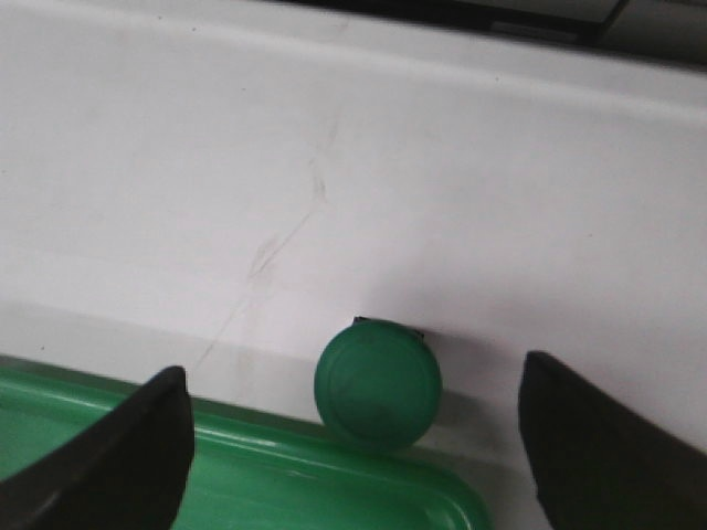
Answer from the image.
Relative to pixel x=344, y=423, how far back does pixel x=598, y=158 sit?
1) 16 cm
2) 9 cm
2
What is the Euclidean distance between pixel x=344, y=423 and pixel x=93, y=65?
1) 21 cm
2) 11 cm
1
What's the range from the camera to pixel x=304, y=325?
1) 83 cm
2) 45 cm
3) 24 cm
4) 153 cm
3
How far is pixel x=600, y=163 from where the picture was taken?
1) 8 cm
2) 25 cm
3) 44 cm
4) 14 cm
2
